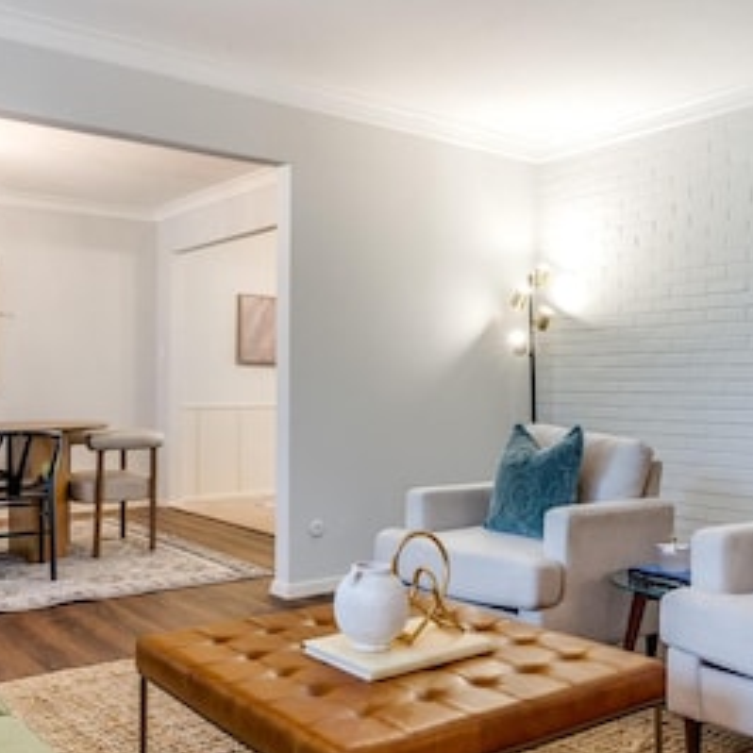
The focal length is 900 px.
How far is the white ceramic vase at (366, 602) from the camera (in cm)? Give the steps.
Opposite edges: (370, 564), (370, 651)
Physical span: about 20.1 cm
Apparent span = 651 - 564 = 87 px
Distance from the camera = focal length * physical span / apparent span = 900 * 20.1 / 87 = 207.9 cm
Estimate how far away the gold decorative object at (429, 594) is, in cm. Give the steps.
Opposite edges: (407, 532), (422, 636)
Physical span: about 27.3 cm
Apparent span = sqrt((422 - 407)^2 + (636 - 532)^2) = 105 px
Distance from the camera = focal length * physical span / apparent span = 900 * 27.3 / 105 = 234.0 cm
